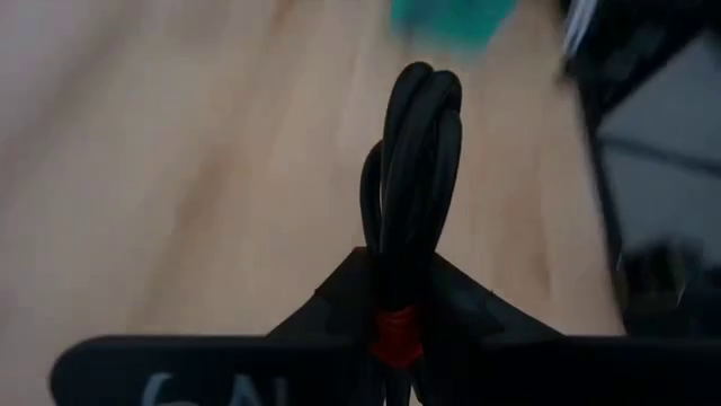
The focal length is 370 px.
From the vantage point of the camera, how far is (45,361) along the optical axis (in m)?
0.213

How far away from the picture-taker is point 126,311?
0.767 feet

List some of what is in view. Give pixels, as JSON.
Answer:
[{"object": "red tie", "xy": [397, 336]}]

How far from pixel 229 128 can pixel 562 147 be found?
32.7cm

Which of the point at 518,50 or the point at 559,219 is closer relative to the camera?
the point at 559,219

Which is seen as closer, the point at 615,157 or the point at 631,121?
the point at 615,157

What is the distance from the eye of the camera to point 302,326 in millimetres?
62

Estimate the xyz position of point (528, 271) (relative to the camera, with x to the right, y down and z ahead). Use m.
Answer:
(0.139, 0.054, 0.305)

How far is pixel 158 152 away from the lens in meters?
0.291

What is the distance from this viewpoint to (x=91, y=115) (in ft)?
0.972

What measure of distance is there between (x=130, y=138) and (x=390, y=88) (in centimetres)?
24.0

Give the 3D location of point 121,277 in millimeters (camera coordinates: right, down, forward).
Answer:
(-162, 48, 242)

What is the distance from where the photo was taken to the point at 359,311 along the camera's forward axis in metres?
0.068

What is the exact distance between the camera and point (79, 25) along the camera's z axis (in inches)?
13.46

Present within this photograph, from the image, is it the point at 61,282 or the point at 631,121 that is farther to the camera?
the point at 631,121

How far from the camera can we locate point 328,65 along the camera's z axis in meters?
0.374

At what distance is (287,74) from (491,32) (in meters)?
0.226

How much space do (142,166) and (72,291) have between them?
0.101 meters
